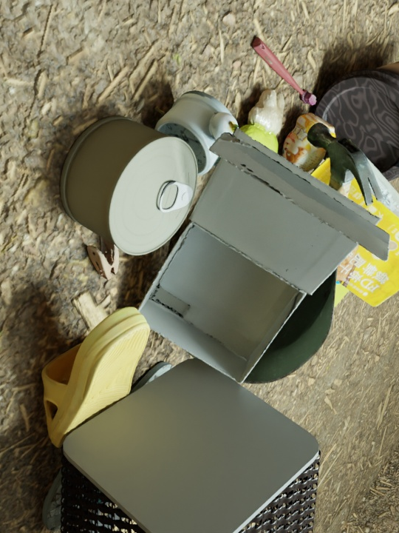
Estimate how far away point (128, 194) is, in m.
0.665
